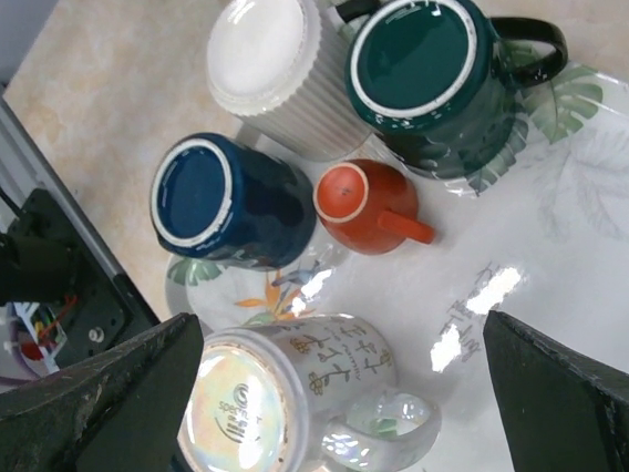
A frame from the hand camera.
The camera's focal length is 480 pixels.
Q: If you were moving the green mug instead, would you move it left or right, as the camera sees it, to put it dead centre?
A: left
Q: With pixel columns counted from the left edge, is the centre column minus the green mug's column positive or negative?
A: negative
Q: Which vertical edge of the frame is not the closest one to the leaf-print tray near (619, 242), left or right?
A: left
